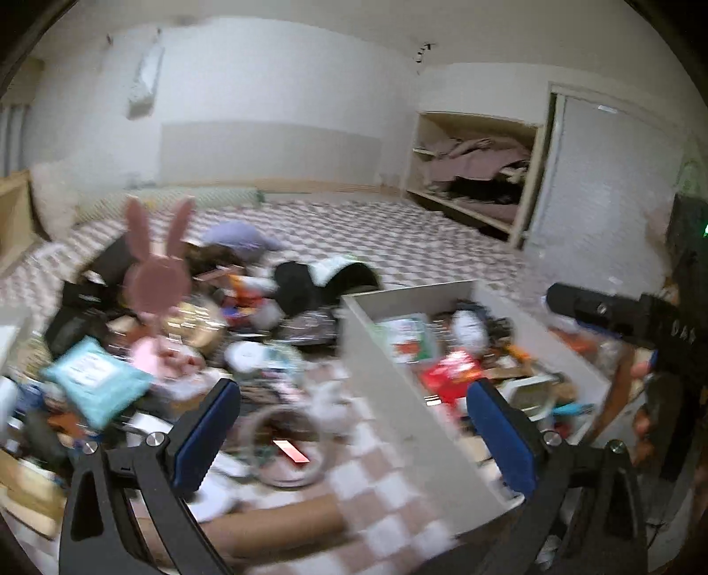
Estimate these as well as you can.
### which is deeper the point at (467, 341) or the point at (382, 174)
the point at (382, 174)

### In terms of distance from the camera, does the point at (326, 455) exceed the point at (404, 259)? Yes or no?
no

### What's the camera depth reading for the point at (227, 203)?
101.4 cm

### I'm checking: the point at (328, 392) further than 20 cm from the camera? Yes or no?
yes

